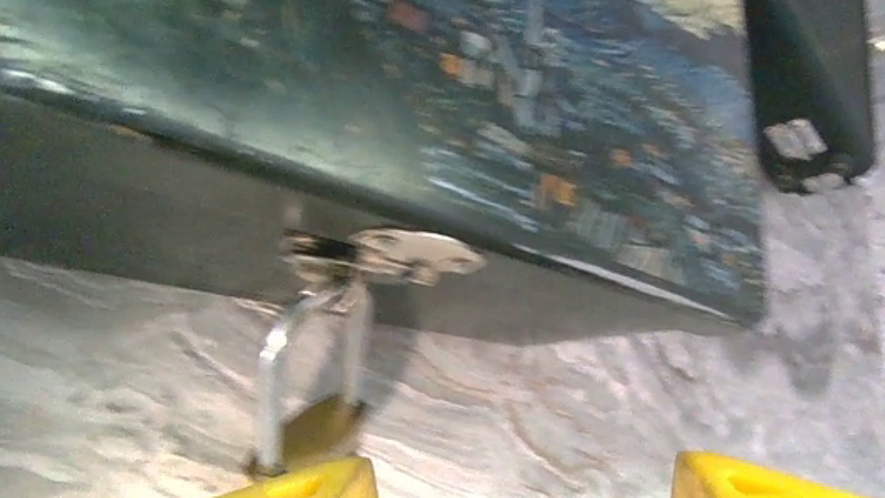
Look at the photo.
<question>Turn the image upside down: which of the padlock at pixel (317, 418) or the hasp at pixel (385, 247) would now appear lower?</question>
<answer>the hasp</answer>
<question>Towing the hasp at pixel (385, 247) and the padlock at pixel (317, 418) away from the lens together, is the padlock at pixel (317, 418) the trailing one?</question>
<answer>no</answer>
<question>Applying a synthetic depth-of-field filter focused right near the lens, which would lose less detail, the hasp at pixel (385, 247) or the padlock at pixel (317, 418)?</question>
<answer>the hasp</answer>
